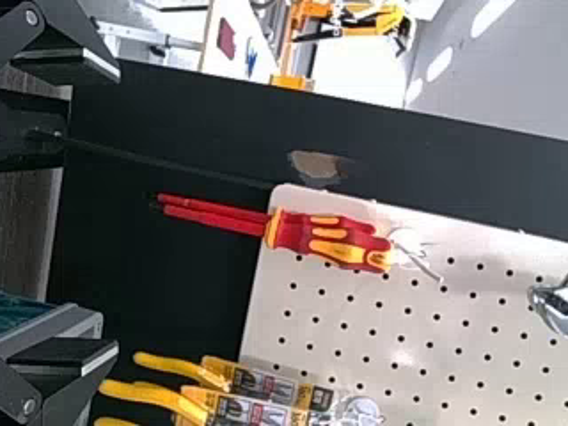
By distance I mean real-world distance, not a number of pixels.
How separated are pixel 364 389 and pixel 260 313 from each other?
5.21 inches

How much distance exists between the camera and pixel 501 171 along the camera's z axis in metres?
0.402

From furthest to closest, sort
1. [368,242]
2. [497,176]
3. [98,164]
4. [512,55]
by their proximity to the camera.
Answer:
[512,55] > [98,164] > [497,176] > [368,242]

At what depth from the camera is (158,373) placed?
467 millimetres

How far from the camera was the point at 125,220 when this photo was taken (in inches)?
18.21

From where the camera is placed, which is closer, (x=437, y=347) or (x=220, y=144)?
(x=437, y=347)

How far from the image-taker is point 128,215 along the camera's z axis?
0.461m

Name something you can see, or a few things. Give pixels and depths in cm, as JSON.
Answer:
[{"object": "hanging red-and-yellow screwdriver", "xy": [331, 242], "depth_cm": 29.3}]

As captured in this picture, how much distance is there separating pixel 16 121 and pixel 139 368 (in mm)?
309

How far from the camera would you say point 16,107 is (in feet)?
1.345

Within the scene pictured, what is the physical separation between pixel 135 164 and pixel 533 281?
17.48 inches

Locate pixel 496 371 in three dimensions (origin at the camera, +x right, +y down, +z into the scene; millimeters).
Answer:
(212, 159, 373)

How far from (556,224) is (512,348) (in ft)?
0.466

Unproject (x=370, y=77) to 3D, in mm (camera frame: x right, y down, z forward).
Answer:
(707, -1113, 3109)

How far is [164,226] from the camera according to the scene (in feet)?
1.494

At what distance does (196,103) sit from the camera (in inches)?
17.23

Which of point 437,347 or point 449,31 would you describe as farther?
point 449,31

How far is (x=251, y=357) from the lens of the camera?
0.398m
